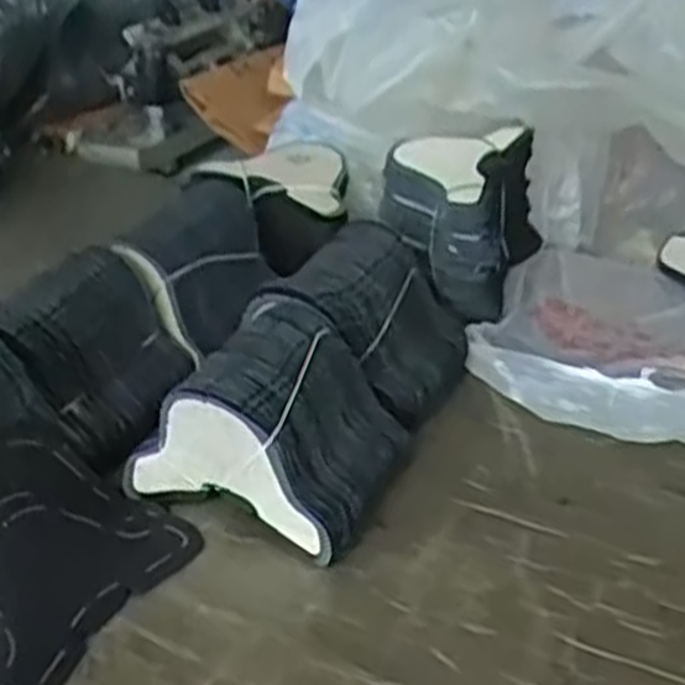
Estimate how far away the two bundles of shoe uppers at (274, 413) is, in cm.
60.5
